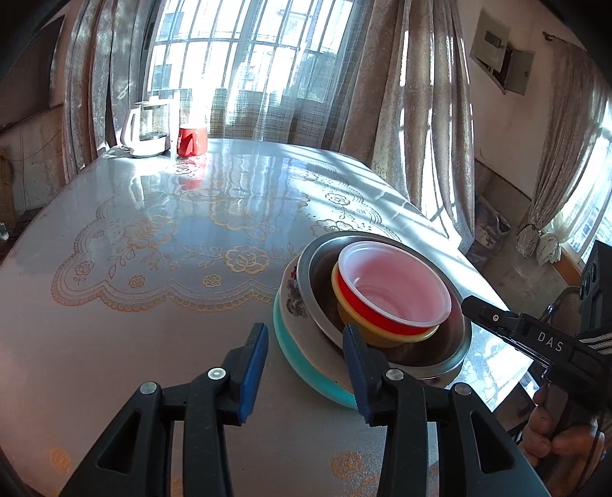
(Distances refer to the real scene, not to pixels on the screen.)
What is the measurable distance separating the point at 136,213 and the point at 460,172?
1515mm

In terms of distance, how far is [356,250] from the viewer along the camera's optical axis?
0.228 meters

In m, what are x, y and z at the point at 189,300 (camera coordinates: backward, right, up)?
(-0.227, -0.122, -0.036)

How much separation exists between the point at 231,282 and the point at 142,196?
288 mm

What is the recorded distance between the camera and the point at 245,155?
2.061 feet

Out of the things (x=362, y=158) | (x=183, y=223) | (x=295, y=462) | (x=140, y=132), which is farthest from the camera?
(x=362, y=158)

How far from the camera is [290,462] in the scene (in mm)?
135

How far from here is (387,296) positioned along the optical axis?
246mm

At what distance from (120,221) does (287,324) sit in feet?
1.082

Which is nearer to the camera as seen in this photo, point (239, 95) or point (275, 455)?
point (275, 455)

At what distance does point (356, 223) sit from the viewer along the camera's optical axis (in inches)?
17.33

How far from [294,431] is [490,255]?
225.9 centimetres

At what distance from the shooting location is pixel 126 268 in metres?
0.232

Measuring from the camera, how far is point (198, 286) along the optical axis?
9.63 inches

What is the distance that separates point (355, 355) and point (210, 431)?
6.4cm

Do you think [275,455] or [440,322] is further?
[440,322]

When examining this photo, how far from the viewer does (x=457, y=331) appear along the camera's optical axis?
0.180m

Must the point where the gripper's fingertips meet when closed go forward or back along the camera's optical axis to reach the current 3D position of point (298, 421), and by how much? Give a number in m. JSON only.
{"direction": "forward", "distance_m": 0.033}

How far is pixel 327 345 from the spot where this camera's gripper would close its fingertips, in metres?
0.045

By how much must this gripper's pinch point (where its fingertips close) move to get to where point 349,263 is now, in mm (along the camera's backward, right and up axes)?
(-86, 42, 38)

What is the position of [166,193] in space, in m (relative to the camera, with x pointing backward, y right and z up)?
(-0.381, -0.263, 0.142)

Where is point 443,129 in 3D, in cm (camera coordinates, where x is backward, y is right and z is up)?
(-89.3, 71.5, 70.7)

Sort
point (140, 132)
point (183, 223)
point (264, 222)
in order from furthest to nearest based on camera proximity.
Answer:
point (140, 132), point (264, 222), point (183, 223)

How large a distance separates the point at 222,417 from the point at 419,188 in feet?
3.835

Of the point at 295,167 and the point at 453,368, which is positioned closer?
the point at 453,368

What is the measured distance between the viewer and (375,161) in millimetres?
1013

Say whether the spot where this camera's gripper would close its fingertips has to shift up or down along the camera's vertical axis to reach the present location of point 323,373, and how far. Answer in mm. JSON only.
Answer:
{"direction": "down", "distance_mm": 38}
